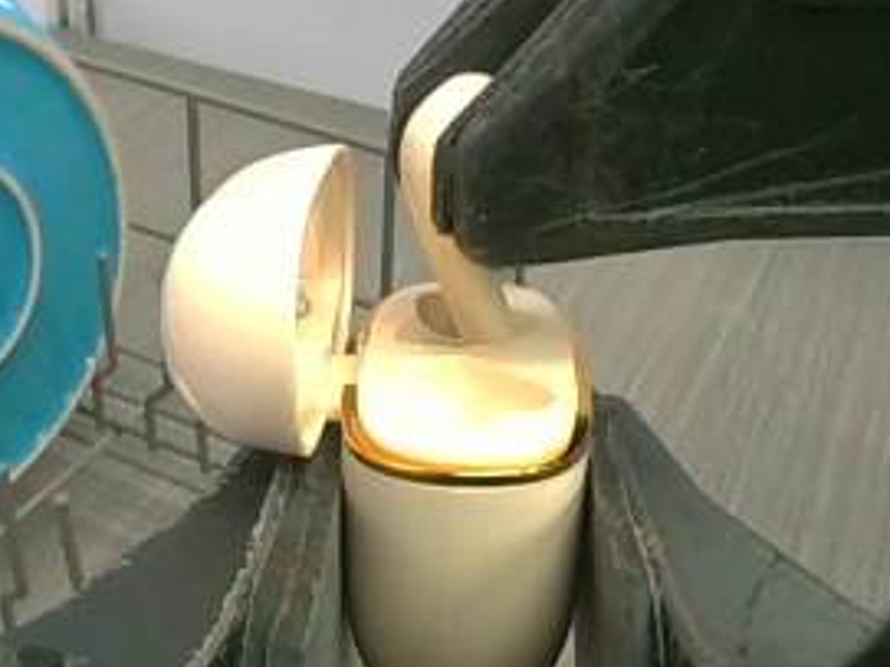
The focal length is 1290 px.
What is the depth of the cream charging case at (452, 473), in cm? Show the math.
Physical size: about 5.0 cm
Opposite edges: (245, 168), (564, 638)
Apparent size = sqrt((564 - 245)^2 + (638 - 168)^2) = 568 px
Distance from the camera = focal length * physical size / apparent size = 1290 * 5.0 / 568 = 11.4 cm
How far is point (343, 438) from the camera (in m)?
0.119
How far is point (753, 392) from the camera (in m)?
0.627
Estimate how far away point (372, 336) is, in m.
0.122
